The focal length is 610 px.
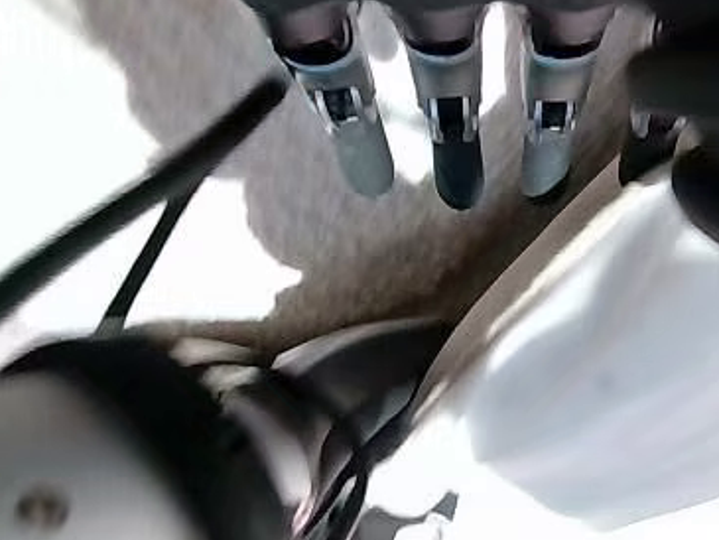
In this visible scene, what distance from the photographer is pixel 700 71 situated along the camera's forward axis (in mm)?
59

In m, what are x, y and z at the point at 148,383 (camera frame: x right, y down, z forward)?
(-0.047, 0.026, 0.148)

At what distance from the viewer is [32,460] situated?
0.396ft

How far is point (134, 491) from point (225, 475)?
22 millimetres

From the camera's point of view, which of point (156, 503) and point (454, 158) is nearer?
point (156, 503)

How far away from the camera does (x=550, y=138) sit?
176 millimetres

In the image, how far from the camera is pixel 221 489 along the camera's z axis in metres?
0.140

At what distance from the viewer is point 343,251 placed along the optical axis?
0.327m

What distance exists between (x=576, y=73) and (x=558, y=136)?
0.079 ft

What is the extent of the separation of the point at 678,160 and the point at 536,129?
0.106m

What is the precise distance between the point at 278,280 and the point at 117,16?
132mm

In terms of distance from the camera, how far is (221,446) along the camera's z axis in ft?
0.484

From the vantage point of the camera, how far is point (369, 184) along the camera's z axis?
0.607ft

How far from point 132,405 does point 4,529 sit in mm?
34

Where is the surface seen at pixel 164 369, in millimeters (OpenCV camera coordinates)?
(-45, 24, 154)

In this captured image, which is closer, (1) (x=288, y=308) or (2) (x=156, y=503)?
(2) (x=156, y=503)

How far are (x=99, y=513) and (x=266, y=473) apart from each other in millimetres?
45

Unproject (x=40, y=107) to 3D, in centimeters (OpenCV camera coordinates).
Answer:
(-14.3, -7.2, 32.7)

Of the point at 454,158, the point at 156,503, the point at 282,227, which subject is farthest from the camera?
the point at 282,227

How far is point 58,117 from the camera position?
32.9 centimetres

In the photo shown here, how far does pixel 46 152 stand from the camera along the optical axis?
338mm

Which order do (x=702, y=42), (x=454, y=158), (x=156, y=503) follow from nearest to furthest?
(x=702, y=42), (x=156, y=503), (x=454, y=158)

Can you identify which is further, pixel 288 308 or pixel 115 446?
pixel 288 308
